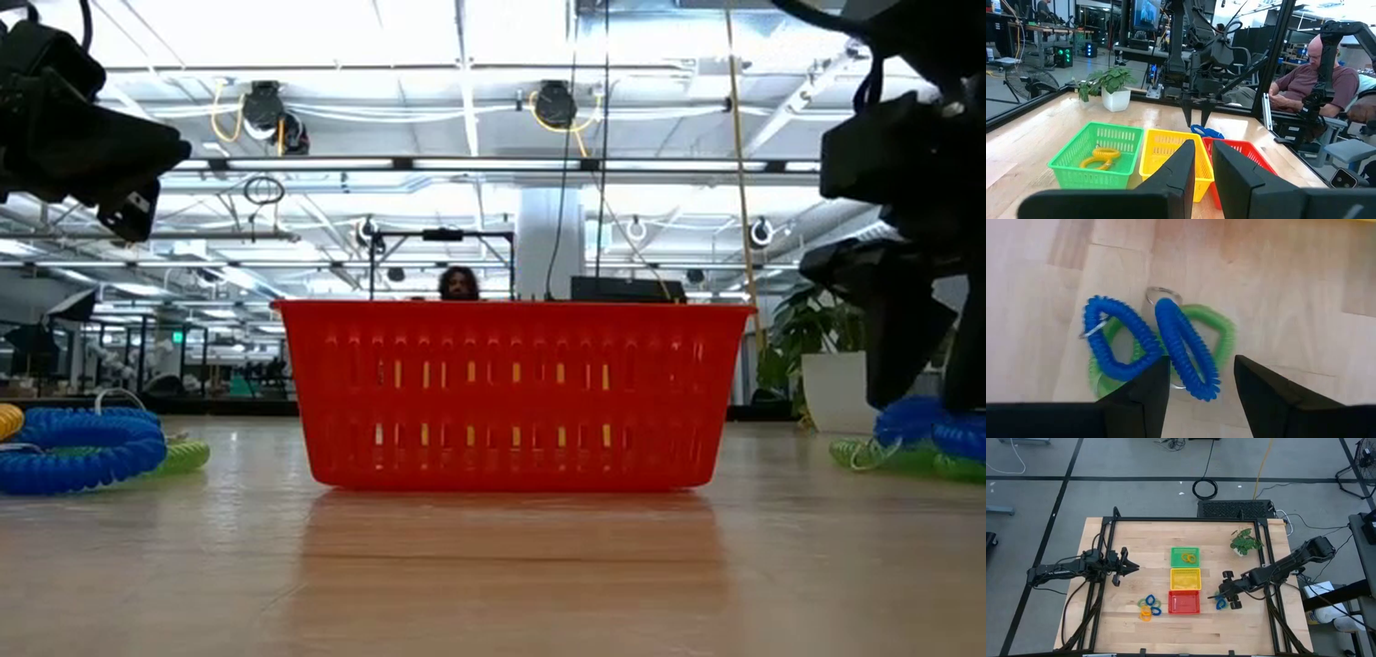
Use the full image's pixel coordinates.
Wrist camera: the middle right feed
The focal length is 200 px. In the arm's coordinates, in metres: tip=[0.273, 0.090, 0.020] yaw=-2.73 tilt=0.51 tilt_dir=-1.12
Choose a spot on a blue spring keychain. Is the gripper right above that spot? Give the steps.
Blue spring keychain: pixel (1184, 350)
Going straight down, the gripper lands at: (1201, 363)
Gap right in the image: about -0.010 m
Gap up in the image: about 0.008 m
Image right, in the arm's axes = (cos(yaw), sin(yaw)) = (cos(-2.73), sin(-2.73)) = (-0.916, -0.400)
Image up, in the arm's axes = (-sin(yaw), cos(yaw)) = (0.400, -0.916)
Move = gap right * image right + gap up * image up = -0.010 * (-0.916, -0.400) + 0.008 * (0.400, -0.916) = (0.012, -0.003) m
Target = tip + move = (0.273, 0.090) + (0.012, -0.003) = (0.285, 0.087) m
Length of the move = sqrt(0.012^2 + (-0.003)^2) = 0.012 m
Lined up (within 0.02 m)? 0.012 < 0.02, so yes
